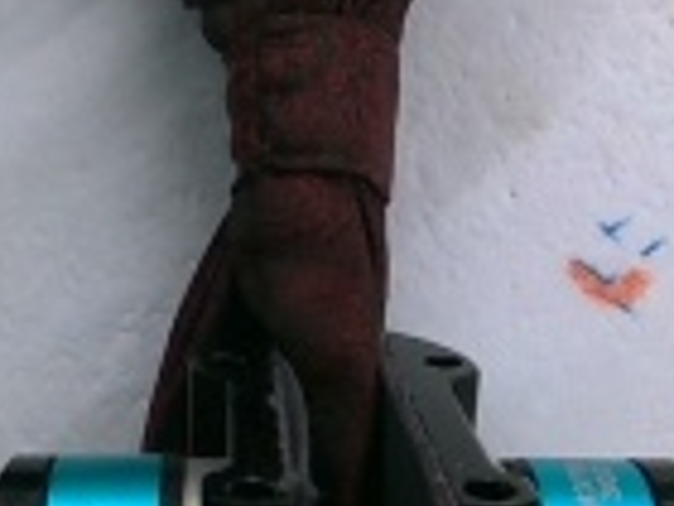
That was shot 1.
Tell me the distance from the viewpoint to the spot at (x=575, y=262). 12.4 cm
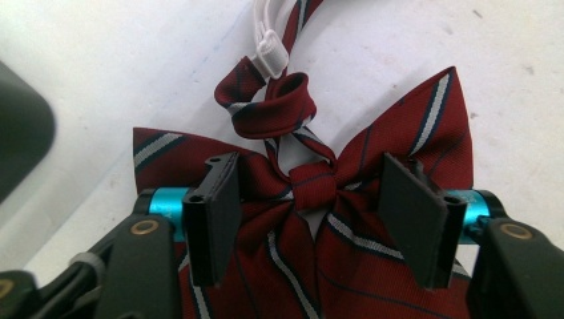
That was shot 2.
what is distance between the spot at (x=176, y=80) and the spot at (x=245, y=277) 8.3 cm
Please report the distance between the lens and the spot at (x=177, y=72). 12.0 cm
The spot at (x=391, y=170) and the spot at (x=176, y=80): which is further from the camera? the spot at (x=176, y=80)
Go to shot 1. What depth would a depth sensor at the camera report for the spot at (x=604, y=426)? 12.0 cm
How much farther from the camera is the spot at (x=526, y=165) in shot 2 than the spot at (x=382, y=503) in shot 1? 3.0 cm
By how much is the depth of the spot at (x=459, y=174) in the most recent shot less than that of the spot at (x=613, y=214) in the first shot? 2.8 cm
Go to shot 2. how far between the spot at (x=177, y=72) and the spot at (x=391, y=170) 9.2 cm
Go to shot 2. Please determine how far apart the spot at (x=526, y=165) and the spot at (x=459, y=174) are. 4.8 cm
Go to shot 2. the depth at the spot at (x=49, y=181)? 11.6 cm
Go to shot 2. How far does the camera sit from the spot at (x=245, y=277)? 10.4 cm
